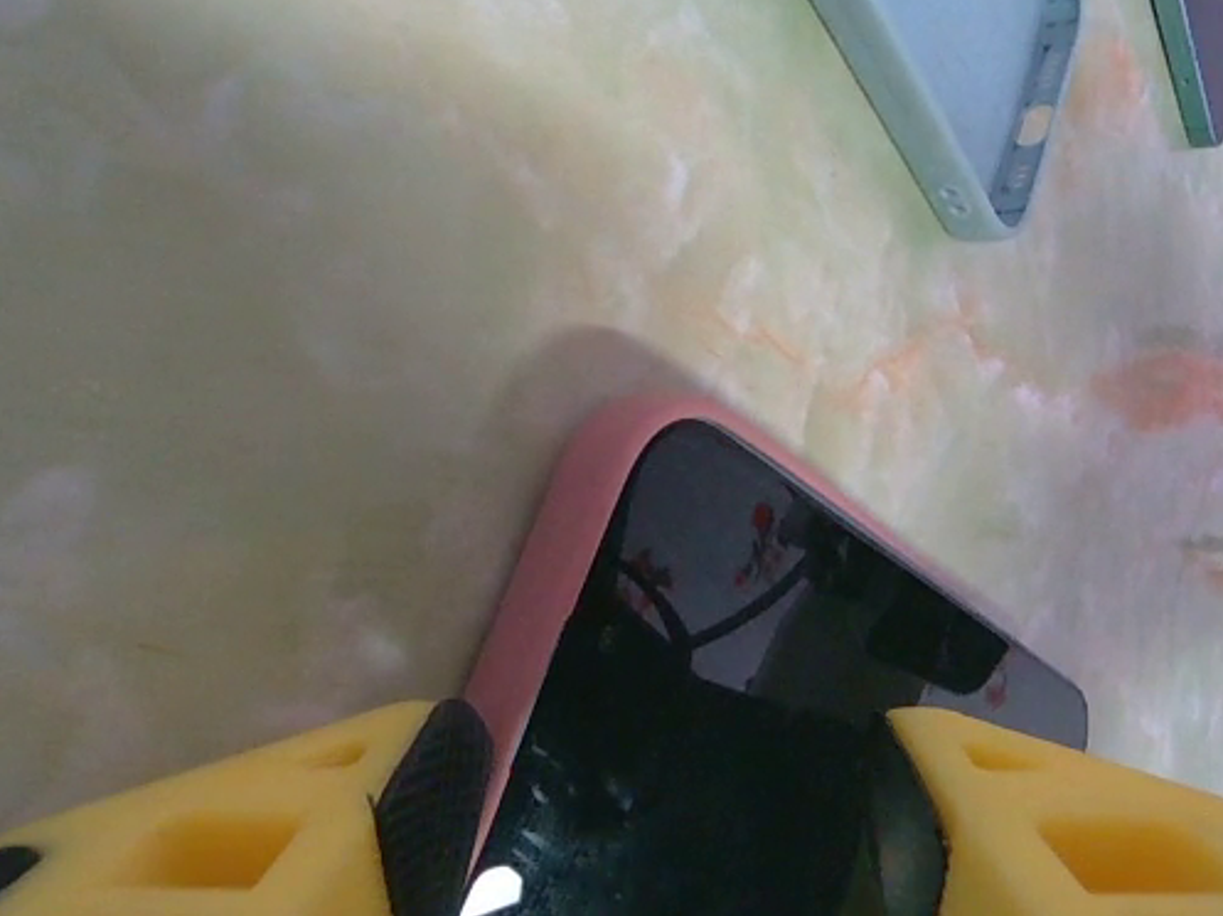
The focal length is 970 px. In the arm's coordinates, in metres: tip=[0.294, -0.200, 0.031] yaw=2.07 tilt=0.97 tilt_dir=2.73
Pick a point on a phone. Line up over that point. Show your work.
Phone: pixel (709, 811)
Where the gripper would land: (583, 673)
Gap right in the picture ≈ 0.020 m
Gap up in the picture ≈ -0.020 m
Picture right, in the arm's axes = (cos(yaw), sin(yaw)) = (cos(2.07), sin(2.07)) = (-0.479, 0.878)
Picture up, in the arm's axes = (-sin(yaw), cos(yaw)) = (-0.878, -0.479)
Move = gap right × picture right + gap up × picture up = 0.020 × (-0.479, 0.878) + (-0.020) × (-0.878, -0.479) = (0.008, 0.027) m
Goal = tip + move = (0.294, -0.200) + (0.008, 0.027) = (0.302, -0.173) m
Distance to move = √(0.008² + 0.027²) = 0.028 m
Lined up before the move (within 0.02 m)? 0.028 ≥ 0.02, so no
